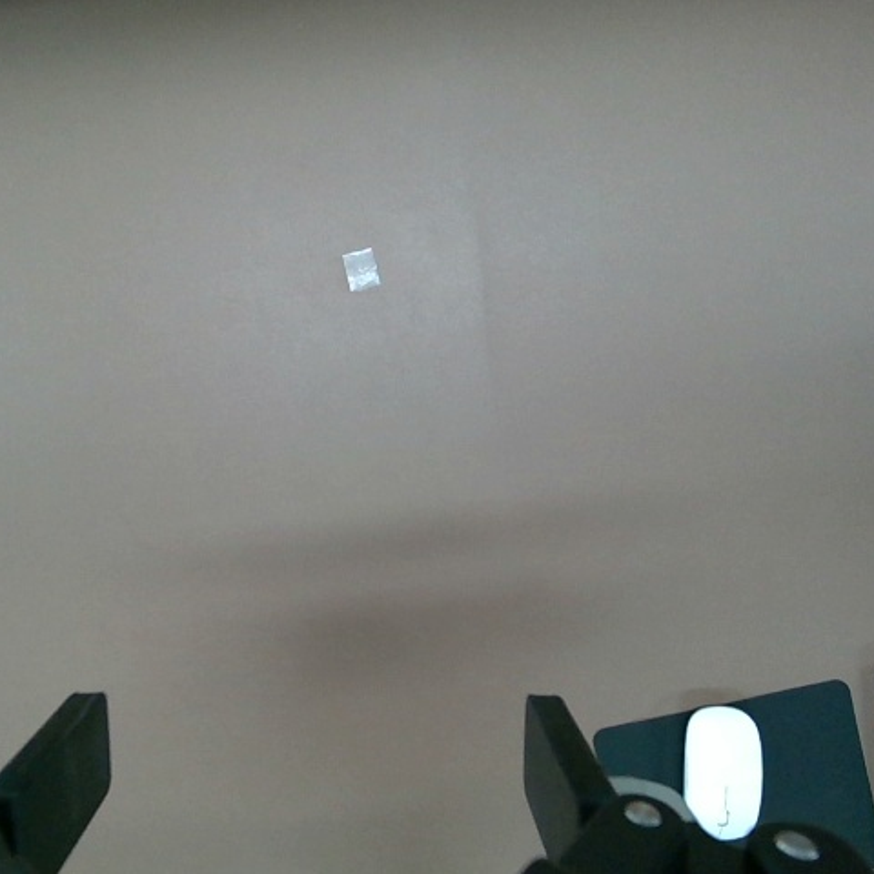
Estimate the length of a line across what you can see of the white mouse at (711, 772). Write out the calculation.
Actual size ~ 6.0 cm
Edges: (683, 772), (762, 772)
Size in pixels = 762 - 683 = 79 px
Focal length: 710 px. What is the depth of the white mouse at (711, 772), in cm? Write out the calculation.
Distance = focal length * actual size / size in pixels = 710 * 6.0 / 79 = 53.9 cm
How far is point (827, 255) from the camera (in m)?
0.528
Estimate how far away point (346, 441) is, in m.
0.567
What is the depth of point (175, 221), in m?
0.558
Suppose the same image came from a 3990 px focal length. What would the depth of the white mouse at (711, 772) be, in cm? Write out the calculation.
Distance = focal length * actual size / size in pixels = 3990 * 6.0 / 79 = 303.0 cm
